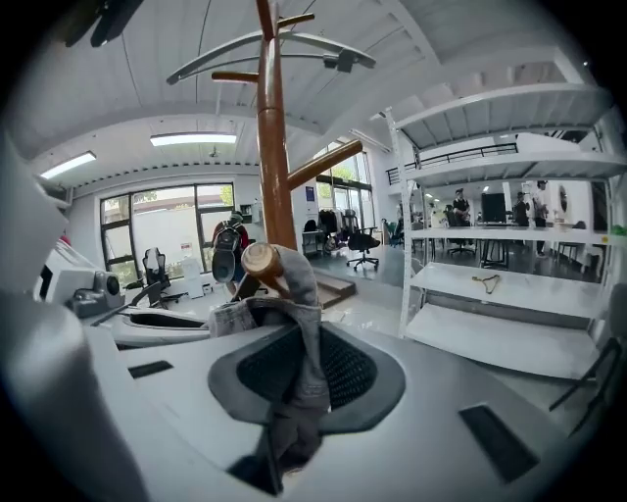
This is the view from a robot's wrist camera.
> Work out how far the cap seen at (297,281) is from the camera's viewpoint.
about 99 mm
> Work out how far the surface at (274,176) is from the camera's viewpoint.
about 135 mm
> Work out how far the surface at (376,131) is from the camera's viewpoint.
about 4001 mm
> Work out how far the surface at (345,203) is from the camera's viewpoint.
about 4939 mm
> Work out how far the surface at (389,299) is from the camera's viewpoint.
about 1822 mm
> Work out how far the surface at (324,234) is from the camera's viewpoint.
about 4177 mm
